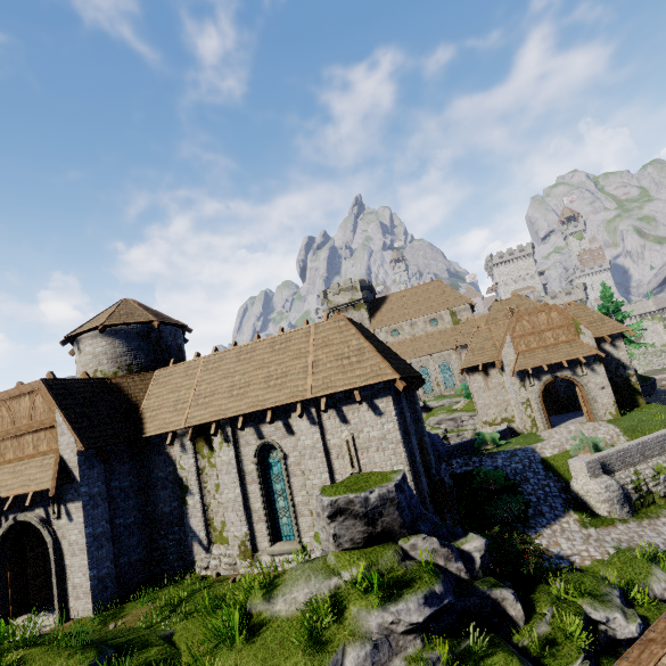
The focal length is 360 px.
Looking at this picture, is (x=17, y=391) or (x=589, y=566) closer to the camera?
(x=589, y=566)

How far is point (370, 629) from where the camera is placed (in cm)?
799

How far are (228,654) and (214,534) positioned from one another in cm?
768

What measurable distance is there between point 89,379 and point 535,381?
28.9 metres

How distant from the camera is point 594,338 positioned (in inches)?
1066

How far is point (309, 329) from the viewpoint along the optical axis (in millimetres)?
16187

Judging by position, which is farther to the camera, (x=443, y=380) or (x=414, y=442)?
(x=443, y=380)

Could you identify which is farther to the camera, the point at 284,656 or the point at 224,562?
the point at 224,562

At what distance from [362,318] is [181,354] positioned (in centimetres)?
3891

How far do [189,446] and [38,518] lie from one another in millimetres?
5918

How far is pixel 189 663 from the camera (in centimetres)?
780

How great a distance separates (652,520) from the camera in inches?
649

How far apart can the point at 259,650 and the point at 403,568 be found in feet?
12.5

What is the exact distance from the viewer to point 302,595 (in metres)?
8.99

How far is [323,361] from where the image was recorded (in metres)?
14.6

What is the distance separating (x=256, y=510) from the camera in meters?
14.6

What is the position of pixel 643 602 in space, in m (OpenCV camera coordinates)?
(9.50, 8.27, 10.77)

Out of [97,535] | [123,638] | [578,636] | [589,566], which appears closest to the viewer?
[578,636]

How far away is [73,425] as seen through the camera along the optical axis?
47.8 ft

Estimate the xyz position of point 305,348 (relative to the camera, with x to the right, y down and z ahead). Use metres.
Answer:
(-1.14, 0.73, 15.52)

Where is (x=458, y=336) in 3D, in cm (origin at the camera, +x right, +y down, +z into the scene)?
(1743, 64, 5013)

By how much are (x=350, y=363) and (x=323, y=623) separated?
8.05 meters

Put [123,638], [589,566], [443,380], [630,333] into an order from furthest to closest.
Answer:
[443,380] → [630,333] → [589,566] → [123,638]
